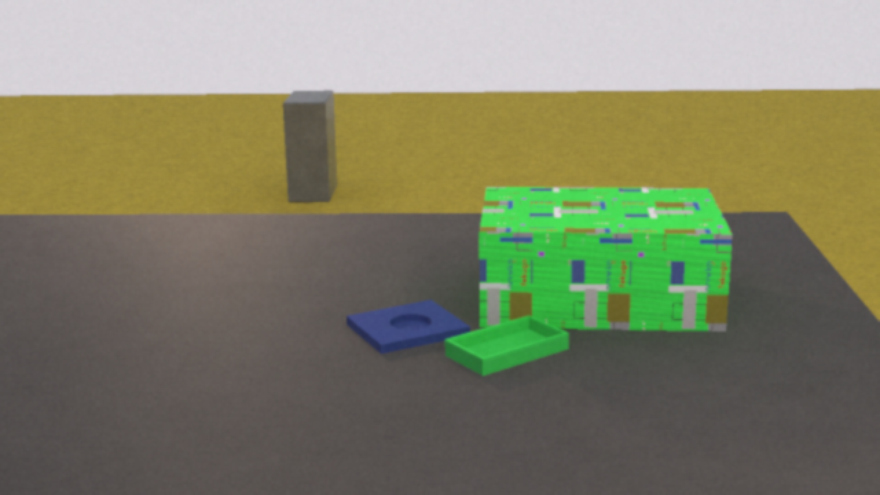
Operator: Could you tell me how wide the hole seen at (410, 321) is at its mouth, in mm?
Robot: 41
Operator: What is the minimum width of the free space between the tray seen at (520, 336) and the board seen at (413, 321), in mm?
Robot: 25
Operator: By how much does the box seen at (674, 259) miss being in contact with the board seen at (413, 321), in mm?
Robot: 17
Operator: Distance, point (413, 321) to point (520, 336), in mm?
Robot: 112
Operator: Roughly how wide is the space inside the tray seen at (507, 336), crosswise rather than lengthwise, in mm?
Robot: 51
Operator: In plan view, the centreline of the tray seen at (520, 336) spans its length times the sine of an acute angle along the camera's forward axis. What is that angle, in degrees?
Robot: 36
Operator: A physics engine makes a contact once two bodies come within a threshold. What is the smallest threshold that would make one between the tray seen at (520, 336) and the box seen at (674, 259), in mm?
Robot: 4
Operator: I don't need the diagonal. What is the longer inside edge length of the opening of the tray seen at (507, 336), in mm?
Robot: 94
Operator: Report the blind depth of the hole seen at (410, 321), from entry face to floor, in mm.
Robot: 7
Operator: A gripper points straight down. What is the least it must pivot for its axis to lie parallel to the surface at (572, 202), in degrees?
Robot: 90
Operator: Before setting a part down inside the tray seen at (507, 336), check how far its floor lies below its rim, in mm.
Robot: 13
